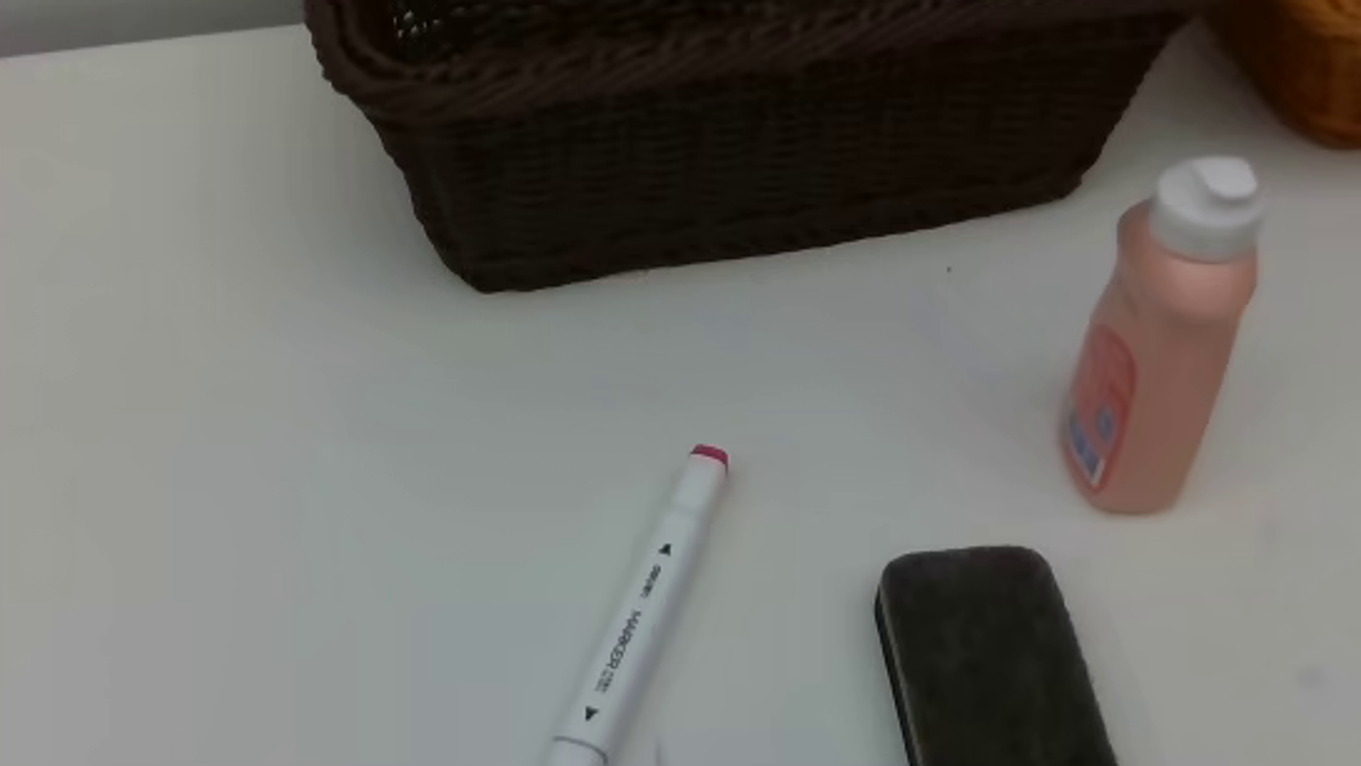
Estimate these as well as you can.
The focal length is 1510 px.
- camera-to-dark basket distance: 49.2 cm
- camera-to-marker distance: 45.1 cm
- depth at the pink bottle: 43.1 cm
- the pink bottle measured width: 4.0 cm
